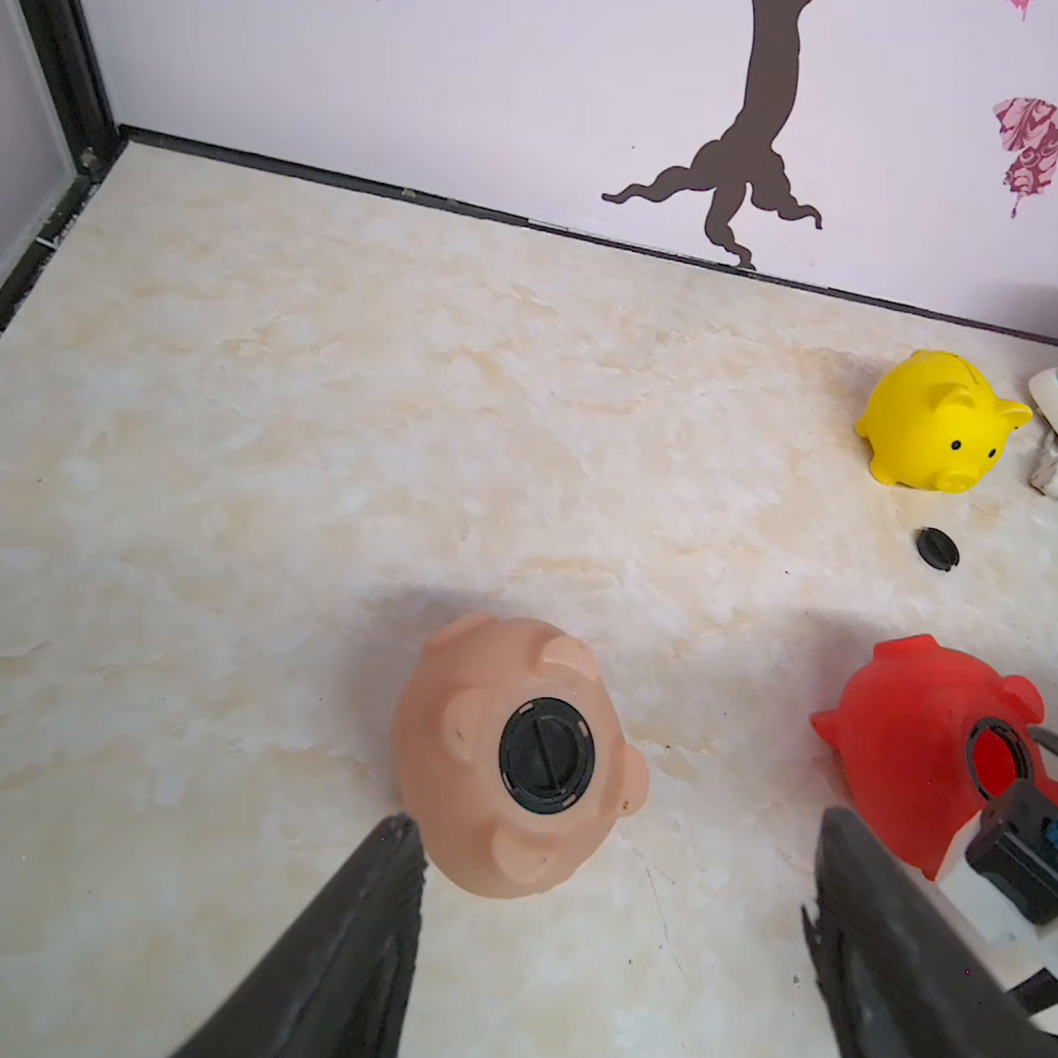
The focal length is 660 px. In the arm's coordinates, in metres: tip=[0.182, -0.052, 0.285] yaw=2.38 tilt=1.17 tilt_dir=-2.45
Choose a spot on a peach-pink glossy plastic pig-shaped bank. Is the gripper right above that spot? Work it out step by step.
Peach-pink glossy plastic pig-shaped bank: pixel (520, 755)
Going straight down, the gripper lands at: (454, 992)
Error right in the image ~ 0.010 m
Error up in the image ~ 0.070 m
Image right, in the arm's axes = (cos(yaw), sin(yaw)) = (cos(2.38), sin(2.38)) = (-0.724, 0.690)
Image up, in the arm's axes = (-sin(yaw), cos(yaw)) = (-0.690, -0.724)
Move = error right * image right + error up * image up = 0.010 * (-0.724, 0.690) + 0.070 * (-0.690, -0.724) = (-0.056, -0.044) m
New position = tip + move = (0.182, -0.052) + (-0.056, -0.044) = (0.126, -0.096) m
Length of the move = sqrt((-0.056)**2 + (-0.044)**2) = 0.071 m
Lined up (within 0.02 m)? 0.071 >= 0.02, so no
